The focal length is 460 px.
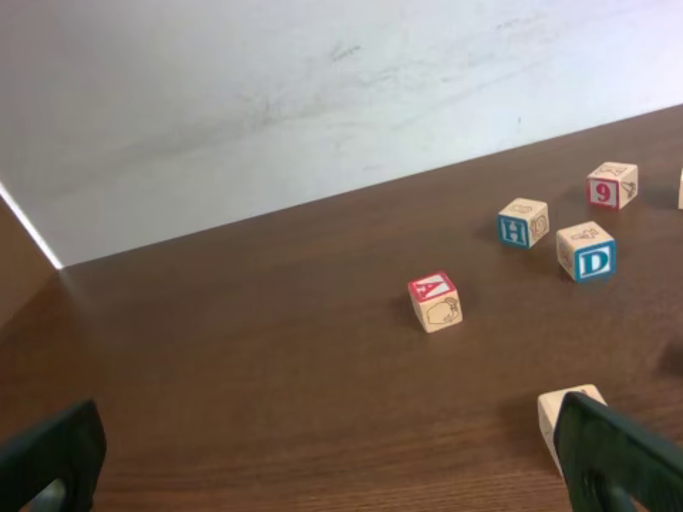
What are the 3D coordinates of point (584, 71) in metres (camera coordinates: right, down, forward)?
(0.281, -0.214, 0.538)

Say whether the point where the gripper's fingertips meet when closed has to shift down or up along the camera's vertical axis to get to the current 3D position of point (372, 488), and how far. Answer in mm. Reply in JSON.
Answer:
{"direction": "down", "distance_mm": 98}

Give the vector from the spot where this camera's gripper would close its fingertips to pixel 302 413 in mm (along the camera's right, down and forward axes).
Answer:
(-25, 77, 229)

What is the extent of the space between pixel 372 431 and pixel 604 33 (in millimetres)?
503

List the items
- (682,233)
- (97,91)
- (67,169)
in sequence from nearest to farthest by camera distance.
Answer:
1. (682,233)
2. (97,91)
3. (67,169)

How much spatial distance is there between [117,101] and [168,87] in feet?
0.235

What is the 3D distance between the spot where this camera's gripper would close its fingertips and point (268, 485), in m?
0.220

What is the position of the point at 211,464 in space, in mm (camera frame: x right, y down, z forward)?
(-88, 141, 308)

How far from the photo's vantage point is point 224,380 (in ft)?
1.242

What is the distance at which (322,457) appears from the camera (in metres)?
0.289

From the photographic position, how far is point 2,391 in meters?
0.465

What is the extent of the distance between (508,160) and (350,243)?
22.7cm

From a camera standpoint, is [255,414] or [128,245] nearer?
[255,414]

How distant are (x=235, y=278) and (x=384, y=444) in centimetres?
29.3

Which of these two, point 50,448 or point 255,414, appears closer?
point 50,448

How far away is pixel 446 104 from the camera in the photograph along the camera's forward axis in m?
0.564

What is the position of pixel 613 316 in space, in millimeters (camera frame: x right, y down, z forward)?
(184, 41, 314)

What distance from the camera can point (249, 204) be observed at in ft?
2.119

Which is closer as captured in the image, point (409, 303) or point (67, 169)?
point (409, 303)

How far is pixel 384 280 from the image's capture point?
429 mm

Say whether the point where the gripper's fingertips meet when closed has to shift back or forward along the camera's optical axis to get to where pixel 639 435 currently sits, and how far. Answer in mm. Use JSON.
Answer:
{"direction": "back", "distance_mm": 19}

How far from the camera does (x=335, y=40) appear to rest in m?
0.530

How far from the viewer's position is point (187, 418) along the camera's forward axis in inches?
13.85

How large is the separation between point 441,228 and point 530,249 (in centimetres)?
9.9

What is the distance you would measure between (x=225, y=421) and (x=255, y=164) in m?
0.369

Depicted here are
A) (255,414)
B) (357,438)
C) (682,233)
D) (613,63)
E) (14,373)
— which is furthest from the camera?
(613,63)

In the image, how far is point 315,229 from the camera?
562mm
